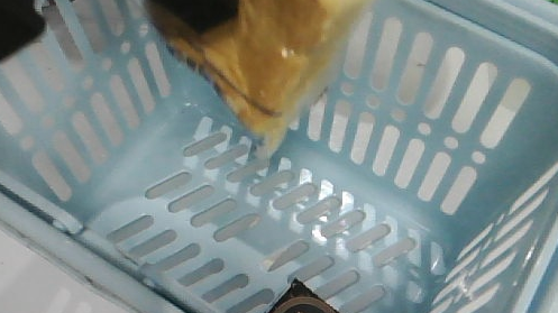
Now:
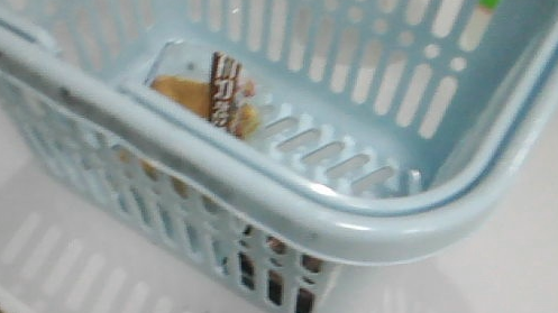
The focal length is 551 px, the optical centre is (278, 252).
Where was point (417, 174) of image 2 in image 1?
[439, 247]
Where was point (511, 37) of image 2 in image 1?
[532, 146]
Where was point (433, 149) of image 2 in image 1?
[454, 224]
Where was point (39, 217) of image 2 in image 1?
[68, 296]
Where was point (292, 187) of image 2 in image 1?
out of view
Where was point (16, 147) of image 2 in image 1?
hidden
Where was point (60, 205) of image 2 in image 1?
hidden
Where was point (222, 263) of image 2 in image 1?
out of view
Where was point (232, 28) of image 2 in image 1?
hidden
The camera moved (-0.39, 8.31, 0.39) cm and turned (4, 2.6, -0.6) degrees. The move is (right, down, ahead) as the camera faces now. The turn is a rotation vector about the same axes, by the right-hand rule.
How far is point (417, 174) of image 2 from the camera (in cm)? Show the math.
Same point in image 1: (439, 247)
Lens distortion: small
Without the rotation = (439, 247) rotated by (-4, -2.6, 0.6) degrees = (412, 287)
Parallax in y = 287 - 174 = 113 px
Pixels from centre = 287 - 252 = 35 px
Depth = (focal length × move down - pixels from centre × move ahead) / parallax = (551 × 8.31 - 35 × 0.39) / 113 = (4578.81 - 13.65) / 113 = 4565.16 / 113 = 40.4 cm
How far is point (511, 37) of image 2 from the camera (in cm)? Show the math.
Same point in image 1: (532, 146)
Lens distortion: small
Without the rotation = (532, 146) rotated by (-4, -2.6, 0.6) degrees = (501, 190)
Parallax in y = 190 - 37 = 153 px
Pixels from centre = 190 - 252 = -62 px
Depth = (focal length × move down - pixels from centre × move ahead) / parallax = (551 × 8.31 - (-62) × 0.39) / 153 = (4578.81 - (-24.18)) / 153 = 4602.99 / 153 = 30.1 cm
